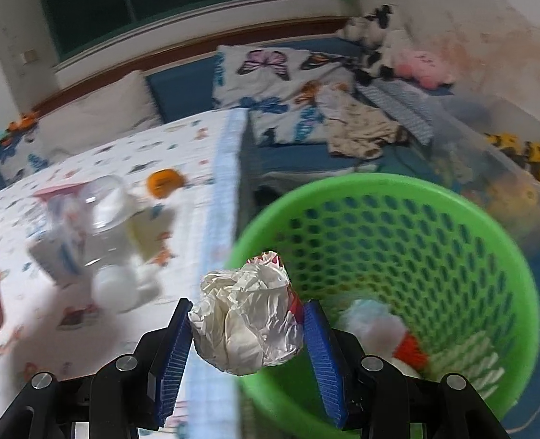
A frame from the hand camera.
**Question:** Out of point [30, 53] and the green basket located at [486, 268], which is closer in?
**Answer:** The green basket located at [486, 268].

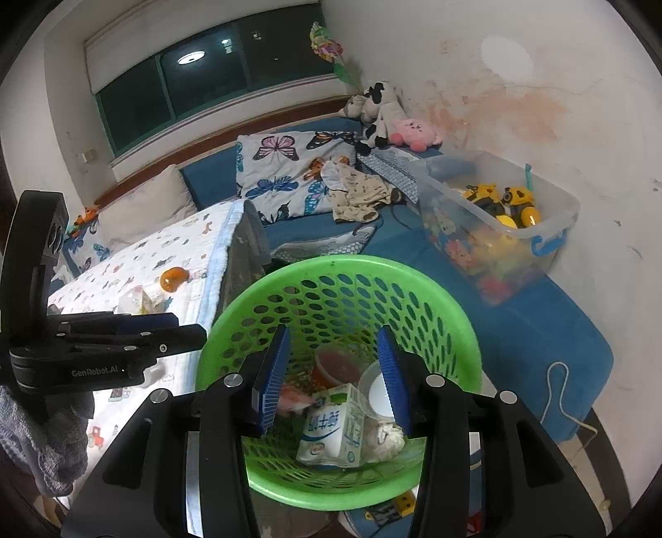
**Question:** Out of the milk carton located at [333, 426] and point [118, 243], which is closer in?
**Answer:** The milk carton located at [333, 426].

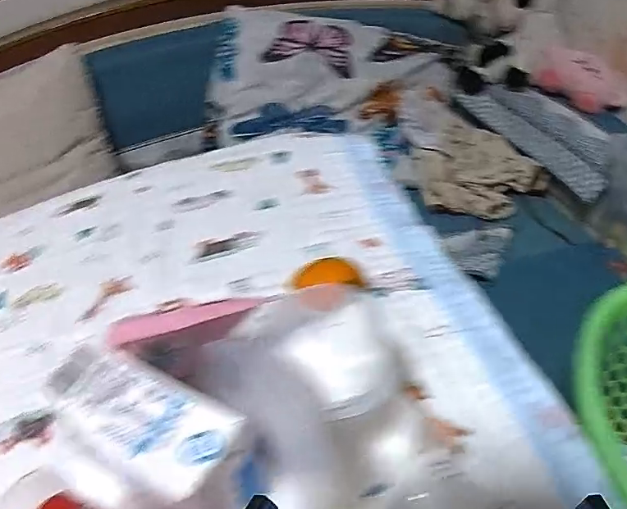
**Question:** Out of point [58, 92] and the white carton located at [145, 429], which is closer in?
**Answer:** The white carton located at [145, 429].

